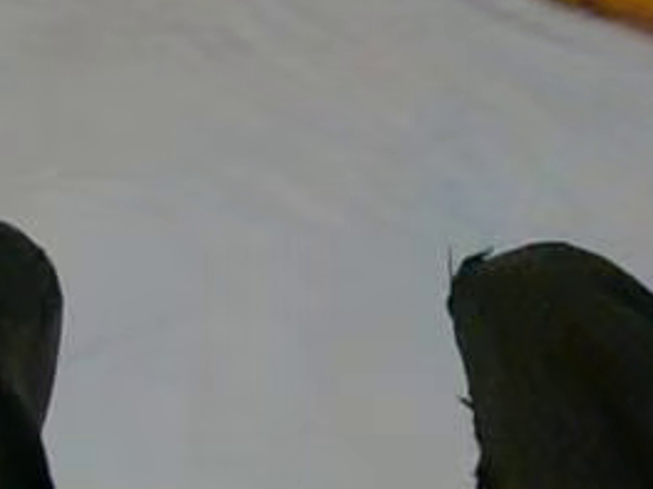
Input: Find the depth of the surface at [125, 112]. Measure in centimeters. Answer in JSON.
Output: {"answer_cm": 50.6}
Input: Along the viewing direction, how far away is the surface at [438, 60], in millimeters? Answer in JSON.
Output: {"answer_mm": 559}
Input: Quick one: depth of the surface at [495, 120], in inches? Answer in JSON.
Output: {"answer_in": 20.1}
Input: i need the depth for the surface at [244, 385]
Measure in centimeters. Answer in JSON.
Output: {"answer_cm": 36.2}
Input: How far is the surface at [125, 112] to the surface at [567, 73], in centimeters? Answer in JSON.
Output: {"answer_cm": 23.1}
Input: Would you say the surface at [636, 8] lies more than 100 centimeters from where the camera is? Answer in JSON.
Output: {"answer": false}
